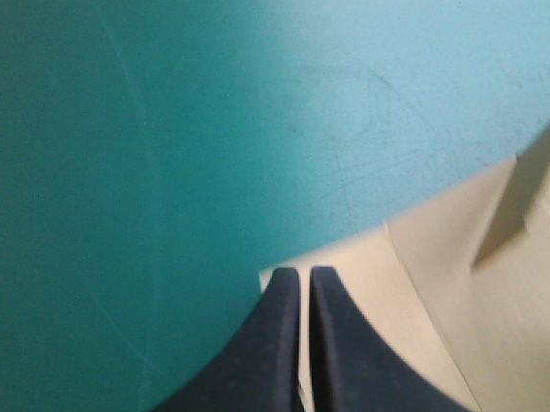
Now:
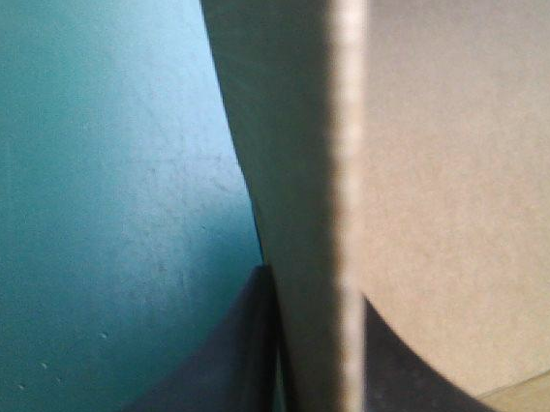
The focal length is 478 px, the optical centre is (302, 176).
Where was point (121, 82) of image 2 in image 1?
[423, 87]
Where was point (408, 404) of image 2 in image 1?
on the gripper
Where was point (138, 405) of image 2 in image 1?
on the gripper
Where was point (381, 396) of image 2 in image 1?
on the gripper
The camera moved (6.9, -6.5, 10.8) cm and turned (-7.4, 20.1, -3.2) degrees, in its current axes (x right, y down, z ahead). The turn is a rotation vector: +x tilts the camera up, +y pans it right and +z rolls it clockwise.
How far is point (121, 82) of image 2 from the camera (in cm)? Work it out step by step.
Match in image 1: (423, 87)
Lens distortion: small
With the camera's turn undone = (423, 87) rotated by (7.4, -20.1, 3.2) degrees = (260, 26)
Shift in x = 260 − 121 = 139 px
Pixels from centre = 260 − 302 = -42 px
Depth = (focal length × move right − pixels from centre × move ahead) ÷ shift = (478 × 6.9 − (-42) × 10.8) ÷ 139 = (3298.2 − (-453.6)) ÷ 139 = 3751.8 ÷ 139 = 27.0 cm
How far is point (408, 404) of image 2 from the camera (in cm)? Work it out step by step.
Match in image 1: it moves with the camera, so can't triangulate
Depth ≈ 6.4 cm
